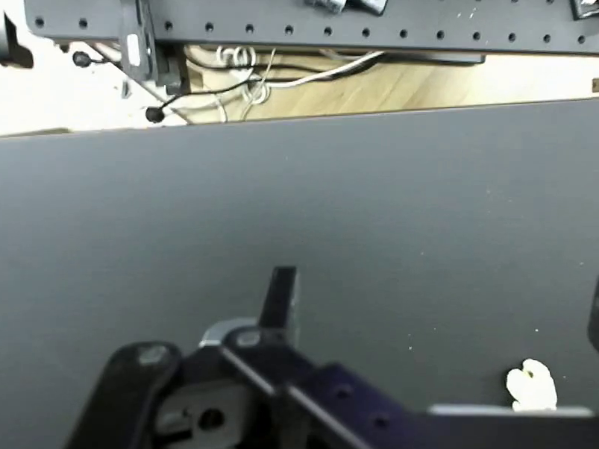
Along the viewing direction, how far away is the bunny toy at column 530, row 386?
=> I'd estimate 50.6 cm.
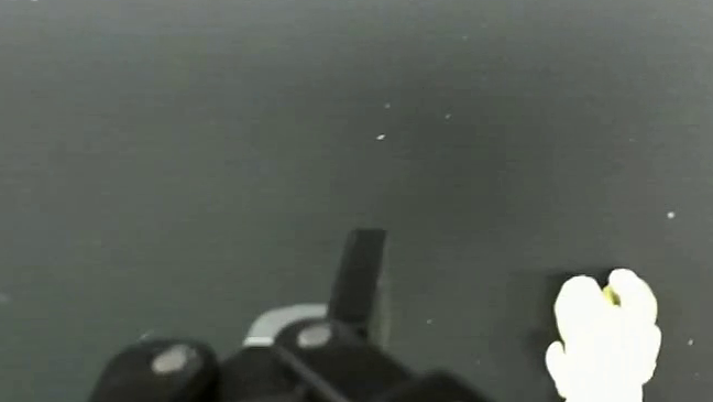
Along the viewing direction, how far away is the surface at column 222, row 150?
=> I'd estimate 34.3 cm.
